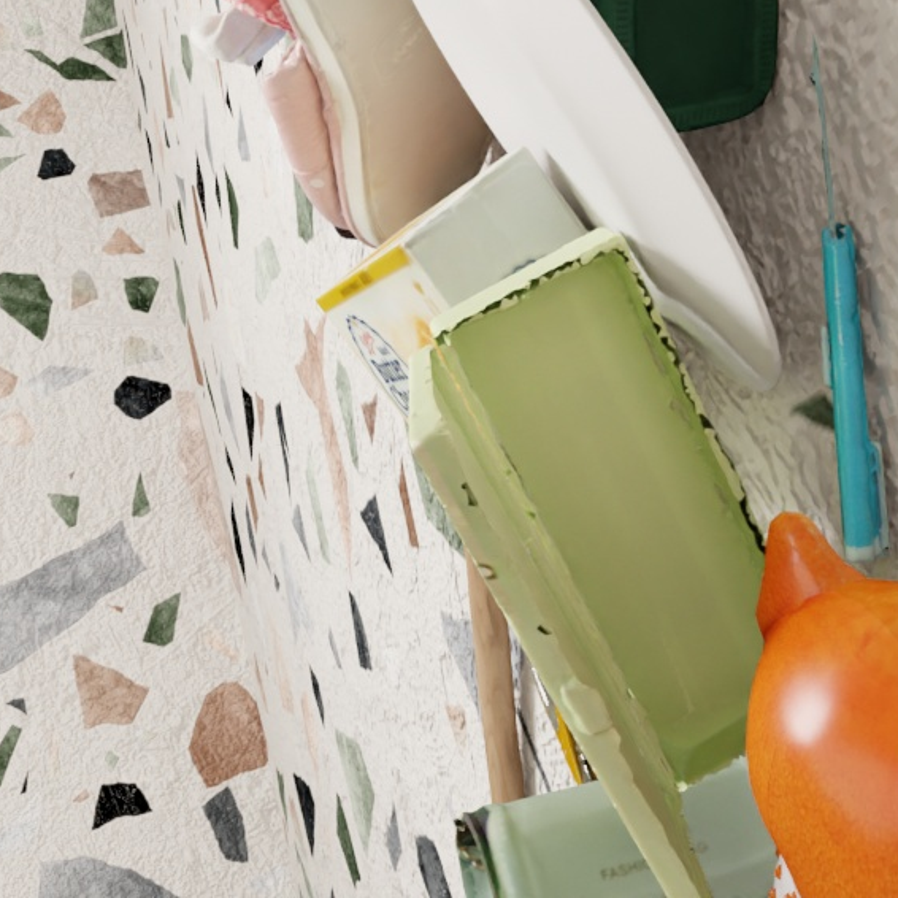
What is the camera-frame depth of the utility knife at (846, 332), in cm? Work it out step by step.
Opposite edges: (816, 42), (866, 564)
True span across the line of sight ≈ 15.7 cm
Span in pixels = √((866 − 816)² + (564 − 42)²) = 524 px
Focal length ≈ 1460 px
Depth = focal length × true span / span in pixels = 1460 × 15.7 / 524 = 43.7 cm
